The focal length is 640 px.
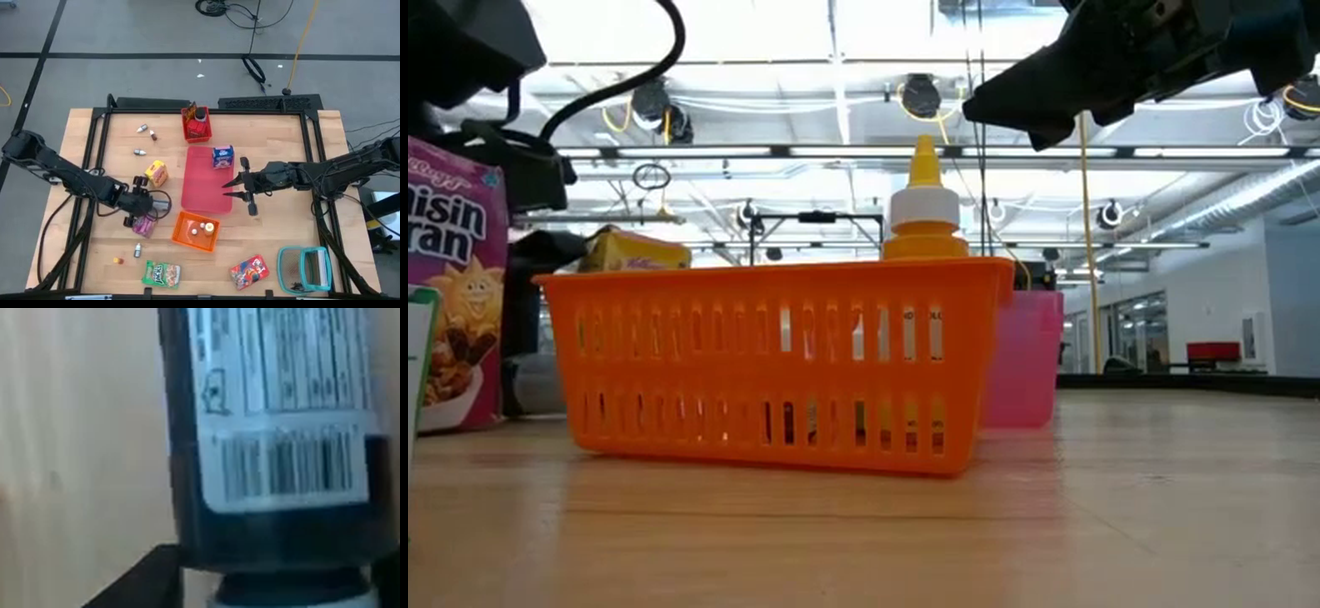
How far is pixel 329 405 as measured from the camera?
87 millimetres

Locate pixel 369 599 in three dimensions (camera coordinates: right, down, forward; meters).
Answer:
(0.025, 0.021, 0.092)

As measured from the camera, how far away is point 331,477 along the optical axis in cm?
8.7

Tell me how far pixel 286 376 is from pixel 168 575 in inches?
1.30

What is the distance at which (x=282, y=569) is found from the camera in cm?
8.8

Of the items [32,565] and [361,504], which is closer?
[361,504]

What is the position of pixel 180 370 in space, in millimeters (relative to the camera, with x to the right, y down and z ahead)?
(-3, -12, 91)

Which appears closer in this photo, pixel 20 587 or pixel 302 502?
pixel 302 502

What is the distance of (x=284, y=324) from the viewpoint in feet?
0.28

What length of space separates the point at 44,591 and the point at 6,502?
20 mm

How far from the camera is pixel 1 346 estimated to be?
0.14 metres

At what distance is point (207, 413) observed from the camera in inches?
3.48

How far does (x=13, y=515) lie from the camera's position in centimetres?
13.4

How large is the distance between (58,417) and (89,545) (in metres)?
0.03

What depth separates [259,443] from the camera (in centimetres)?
8.6

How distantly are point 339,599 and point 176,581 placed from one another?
2.3 centimetres

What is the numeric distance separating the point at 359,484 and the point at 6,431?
7.9 cm

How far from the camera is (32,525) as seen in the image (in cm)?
13.3

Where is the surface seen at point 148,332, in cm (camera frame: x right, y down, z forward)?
(-1.0, -2.5, 12.9)

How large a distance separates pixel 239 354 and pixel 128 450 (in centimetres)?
4.8
